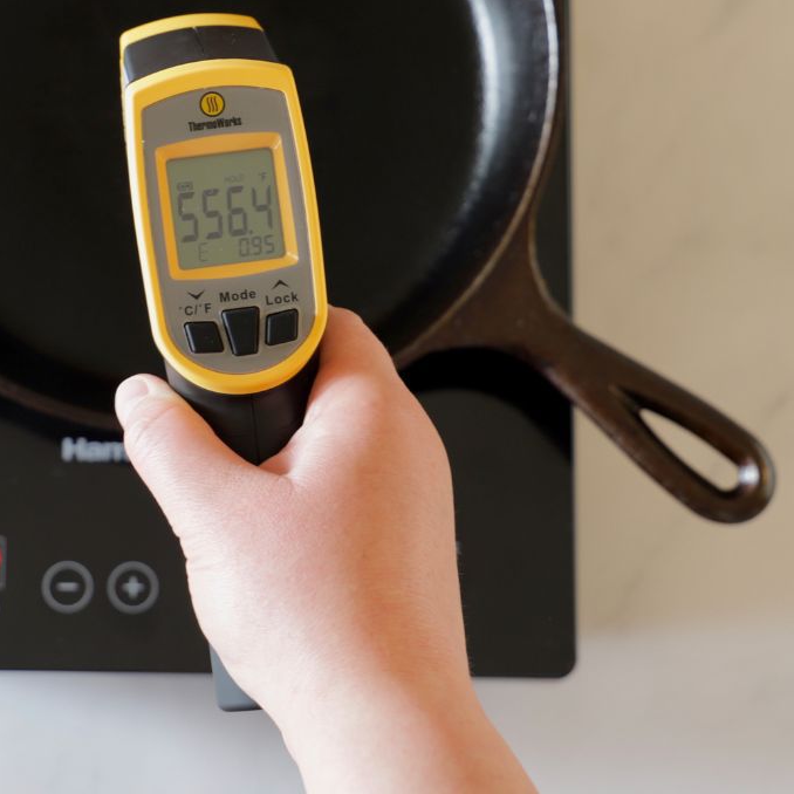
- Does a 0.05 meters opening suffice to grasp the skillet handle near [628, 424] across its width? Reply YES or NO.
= YES.
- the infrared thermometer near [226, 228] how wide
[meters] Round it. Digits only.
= 0.05
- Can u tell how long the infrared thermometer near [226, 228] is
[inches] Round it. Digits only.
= 8
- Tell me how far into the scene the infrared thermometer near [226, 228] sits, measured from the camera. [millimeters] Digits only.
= 544
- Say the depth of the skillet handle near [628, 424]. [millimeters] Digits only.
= 615
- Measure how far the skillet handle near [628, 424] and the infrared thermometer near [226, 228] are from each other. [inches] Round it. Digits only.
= 7
